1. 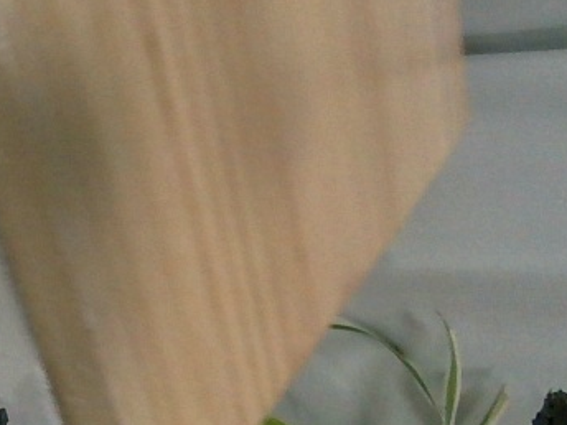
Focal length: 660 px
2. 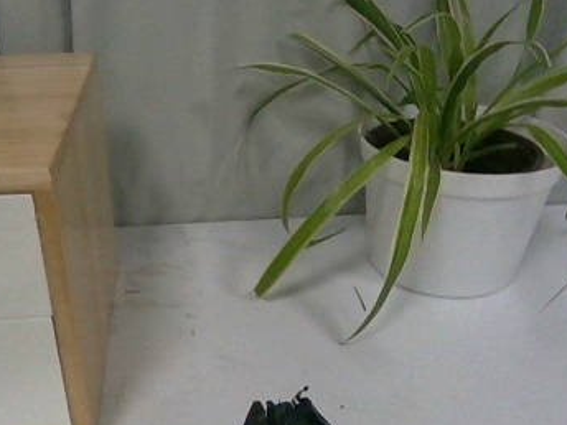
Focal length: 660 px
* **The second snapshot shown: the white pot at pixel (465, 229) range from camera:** 0.559m.
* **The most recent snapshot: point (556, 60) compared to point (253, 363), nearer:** Point (253, 363).
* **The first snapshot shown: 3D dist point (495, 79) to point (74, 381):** 0.307m.
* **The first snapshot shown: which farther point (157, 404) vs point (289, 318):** Point (289, 318).
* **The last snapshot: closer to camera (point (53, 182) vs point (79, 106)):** Point (53, 182).
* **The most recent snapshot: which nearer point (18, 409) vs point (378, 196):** Point (18, 409).
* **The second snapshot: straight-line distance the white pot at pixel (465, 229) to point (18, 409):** 0.372m.
